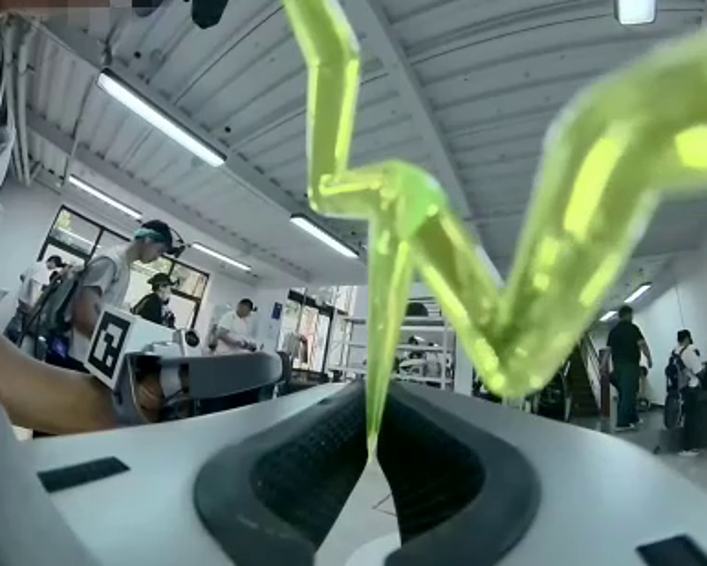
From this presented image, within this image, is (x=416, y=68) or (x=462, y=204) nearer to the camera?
(x=416, y=68)

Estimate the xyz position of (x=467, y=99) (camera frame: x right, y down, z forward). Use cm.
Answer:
(85.4, -135.9, 169.1)

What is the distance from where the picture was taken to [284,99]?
1.969 m

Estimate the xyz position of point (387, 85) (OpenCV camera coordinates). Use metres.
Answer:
(0.237, -1.451, 1.714)

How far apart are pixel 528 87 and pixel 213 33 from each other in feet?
7.618

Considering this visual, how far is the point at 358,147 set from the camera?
7.921 feet

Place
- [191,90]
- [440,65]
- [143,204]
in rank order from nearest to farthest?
[440,65] < [191,90] < [143,204]

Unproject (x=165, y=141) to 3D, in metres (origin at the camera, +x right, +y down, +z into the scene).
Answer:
(-2.188, -1.544, 2.600)

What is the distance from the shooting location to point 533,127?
1.760 metres

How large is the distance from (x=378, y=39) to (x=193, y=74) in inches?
63.76

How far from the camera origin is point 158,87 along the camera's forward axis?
1.874 meters

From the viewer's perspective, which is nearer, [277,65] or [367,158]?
[277,65]

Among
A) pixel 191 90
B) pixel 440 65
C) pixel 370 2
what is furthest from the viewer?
pixel 191 90

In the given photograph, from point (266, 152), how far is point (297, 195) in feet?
2.519

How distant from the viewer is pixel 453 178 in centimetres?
228.0

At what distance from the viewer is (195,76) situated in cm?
176.8

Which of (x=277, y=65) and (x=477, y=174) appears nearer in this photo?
(x=277, y=65)

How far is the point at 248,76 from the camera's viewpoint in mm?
1761

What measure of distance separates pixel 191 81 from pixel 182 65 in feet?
0.561

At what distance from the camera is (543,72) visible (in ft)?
4.278

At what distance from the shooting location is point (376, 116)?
2021 millimetres

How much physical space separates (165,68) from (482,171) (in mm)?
3079

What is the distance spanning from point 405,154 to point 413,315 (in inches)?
103.24
